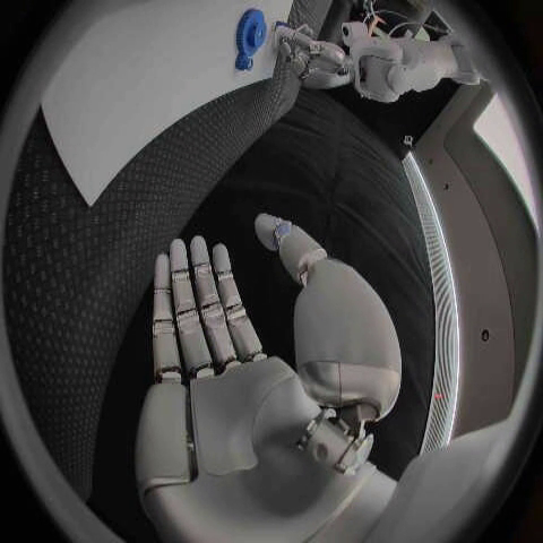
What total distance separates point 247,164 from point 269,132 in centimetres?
13.8

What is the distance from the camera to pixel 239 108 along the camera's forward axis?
205 mm

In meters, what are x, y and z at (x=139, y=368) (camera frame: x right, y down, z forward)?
(-0.207, 0.127, 0.175)

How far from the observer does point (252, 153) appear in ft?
1.118

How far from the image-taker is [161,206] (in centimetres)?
16.5

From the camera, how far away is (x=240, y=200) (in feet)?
0.989

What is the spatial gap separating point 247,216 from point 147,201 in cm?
19.4

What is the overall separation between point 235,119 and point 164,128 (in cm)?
15.7

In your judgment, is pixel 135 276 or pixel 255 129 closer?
pixel 135 276

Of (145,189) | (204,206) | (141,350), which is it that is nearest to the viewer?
(145,189)

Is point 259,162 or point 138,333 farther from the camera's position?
point 259,162

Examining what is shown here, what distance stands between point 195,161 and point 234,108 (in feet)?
0.336

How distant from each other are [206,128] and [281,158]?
0.239 metres

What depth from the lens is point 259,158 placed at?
13.40 inches

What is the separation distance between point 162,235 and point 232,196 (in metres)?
0.156

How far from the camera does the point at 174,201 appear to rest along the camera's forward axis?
19.0cm

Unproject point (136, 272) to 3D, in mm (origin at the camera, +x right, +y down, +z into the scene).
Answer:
(-179, 1, 162)

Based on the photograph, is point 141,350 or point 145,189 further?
point 141,350

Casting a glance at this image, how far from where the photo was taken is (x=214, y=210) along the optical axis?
27.8 centimetres

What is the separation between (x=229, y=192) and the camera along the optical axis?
0.971 feet

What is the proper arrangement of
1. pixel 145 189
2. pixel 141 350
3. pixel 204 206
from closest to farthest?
1. pixel 145 189
2. pixel 141 350
3. pixel 204 206

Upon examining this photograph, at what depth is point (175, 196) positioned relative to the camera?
18.6 centimetres

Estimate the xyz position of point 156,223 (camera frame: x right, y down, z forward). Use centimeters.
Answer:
(-15.0, -5.2, 17.1)
